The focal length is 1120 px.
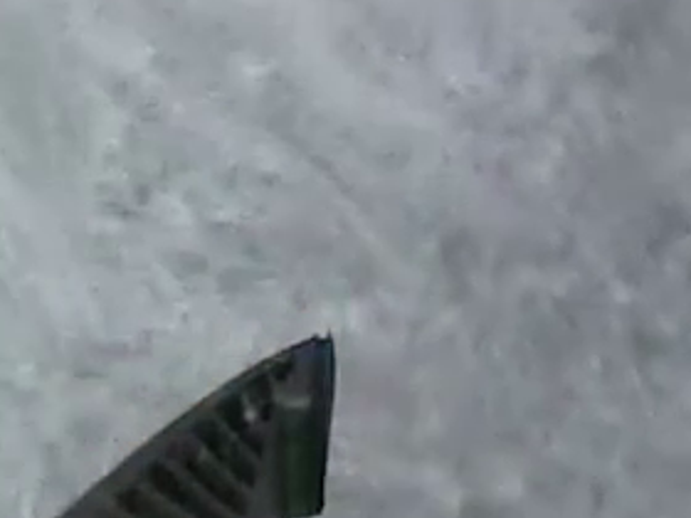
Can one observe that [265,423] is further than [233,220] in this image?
No

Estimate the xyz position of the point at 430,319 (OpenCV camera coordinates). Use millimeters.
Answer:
(14, 10, 185)

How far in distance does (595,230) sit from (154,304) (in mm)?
74

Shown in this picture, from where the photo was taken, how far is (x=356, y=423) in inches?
7.21

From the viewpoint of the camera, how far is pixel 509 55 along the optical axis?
0.616ft

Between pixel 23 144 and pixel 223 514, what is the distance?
90mm

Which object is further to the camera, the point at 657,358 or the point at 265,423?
the point at 657,358

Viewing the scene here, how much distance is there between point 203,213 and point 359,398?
0.04 meters

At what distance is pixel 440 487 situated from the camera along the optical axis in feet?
0.61

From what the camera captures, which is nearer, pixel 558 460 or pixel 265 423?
pixel 265 423

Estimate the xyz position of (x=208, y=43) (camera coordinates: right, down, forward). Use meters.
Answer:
(-0.022, -0.035, 0.181)

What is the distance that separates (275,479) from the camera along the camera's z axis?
4.55 inches

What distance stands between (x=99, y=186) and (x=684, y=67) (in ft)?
0.33

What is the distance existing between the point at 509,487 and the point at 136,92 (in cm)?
8.8

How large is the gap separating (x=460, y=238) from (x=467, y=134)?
0.69 inches

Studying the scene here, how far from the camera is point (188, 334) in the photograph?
0.590ft

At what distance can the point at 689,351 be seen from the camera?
0.19 m

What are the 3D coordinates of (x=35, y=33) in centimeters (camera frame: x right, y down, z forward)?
(-4.8, -3.5, 17.7)

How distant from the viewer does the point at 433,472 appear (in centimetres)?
18.5

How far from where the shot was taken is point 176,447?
0.374 ft

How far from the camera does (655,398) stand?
19.0 cm
